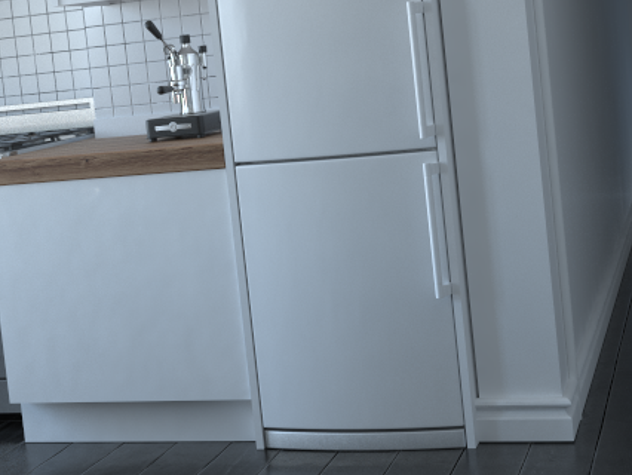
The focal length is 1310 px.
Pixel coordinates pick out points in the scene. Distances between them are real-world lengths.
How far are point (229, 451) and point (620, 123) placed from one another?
354cm

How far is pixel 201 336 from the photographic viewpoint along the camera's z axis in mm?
3770

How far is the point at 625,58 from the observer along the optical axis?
736 cm

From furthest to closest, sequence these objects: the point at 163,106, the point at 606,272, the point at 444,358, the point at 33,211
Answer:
the point at 606,272
the point at 163,106
the point at 33,211
the point at 444,358

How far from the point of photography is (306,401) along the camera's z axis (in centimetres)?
369

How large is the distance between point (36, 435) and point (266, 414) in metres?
0.79

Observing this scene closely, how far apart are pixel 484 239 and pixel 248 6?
2.96ft

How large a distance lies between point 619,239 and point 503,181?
2.50m

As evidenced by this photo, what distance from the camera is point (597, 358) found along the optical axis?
14.2 feet

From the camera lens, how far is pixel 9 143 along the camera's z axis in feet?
13.5

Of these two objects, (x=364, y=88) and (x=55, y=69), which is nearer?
(x=364, y=88)

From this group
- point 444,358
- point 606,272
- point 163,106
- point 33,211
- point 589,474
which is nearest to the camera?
point 589,474

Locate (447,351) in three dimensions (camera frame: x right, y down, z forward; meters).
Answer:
(0.35, 0.30, 3.56)

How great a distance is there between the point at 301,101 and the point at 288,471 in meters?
0.99

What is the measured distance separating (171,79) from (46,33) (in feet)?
2.90

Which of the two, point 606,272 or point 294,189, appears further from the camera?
point 606,272

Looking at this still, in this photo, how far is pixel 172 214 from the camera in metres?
3.73

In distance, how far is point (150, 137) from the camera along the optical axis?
157 inches

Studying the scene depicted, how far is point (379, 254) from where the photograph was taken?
3.55 metres

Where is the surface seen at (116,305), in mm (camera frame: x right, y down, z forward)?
(-584, 195, 3830)

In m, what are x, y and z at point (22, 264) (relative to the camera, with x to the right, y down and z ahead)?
(-0.88, 0.08, 3.90)

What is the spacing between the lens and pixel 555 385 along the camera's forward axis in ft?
11.7

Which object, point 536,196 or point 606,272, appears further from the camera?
point 606,272
